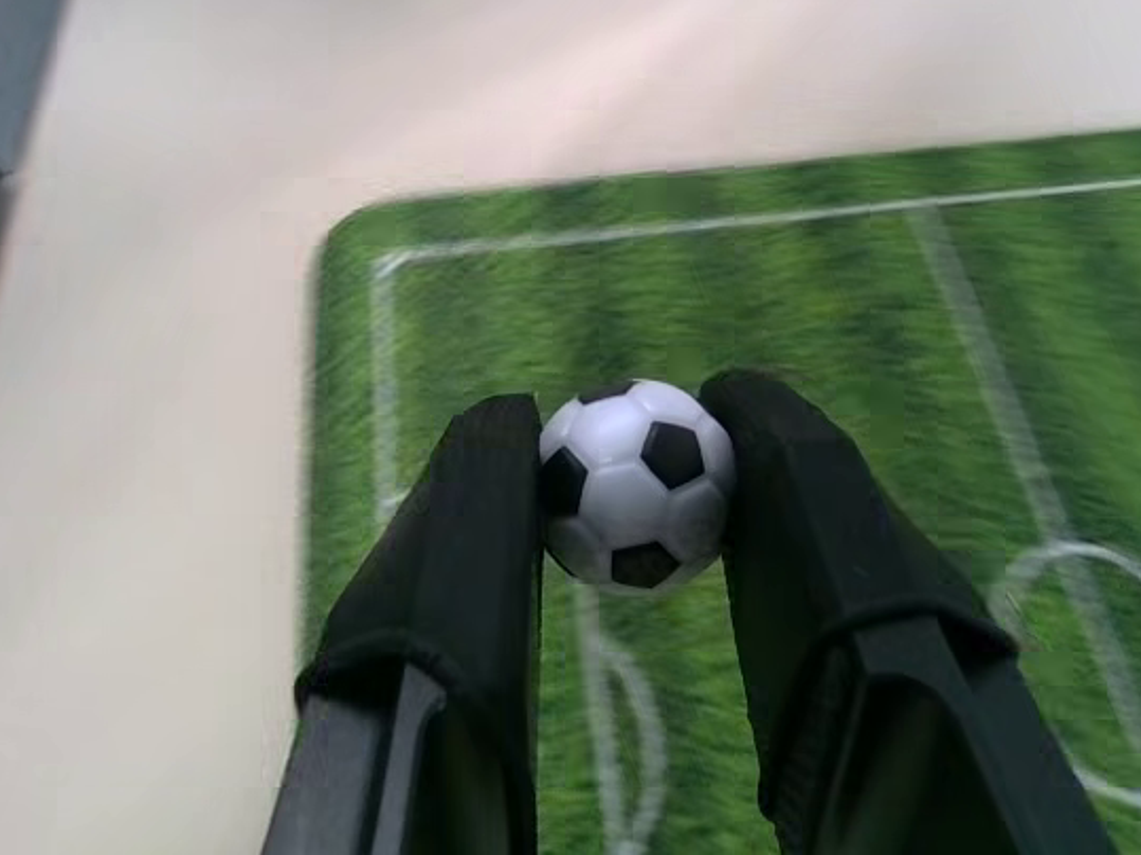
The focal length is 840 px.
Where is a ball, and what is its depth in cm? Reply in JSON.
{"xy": [638, 462], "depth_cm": 8.2}
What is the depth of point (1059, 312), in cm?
15.9
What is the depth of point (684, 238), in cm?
16.8
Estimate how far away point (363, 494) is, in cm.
13.6
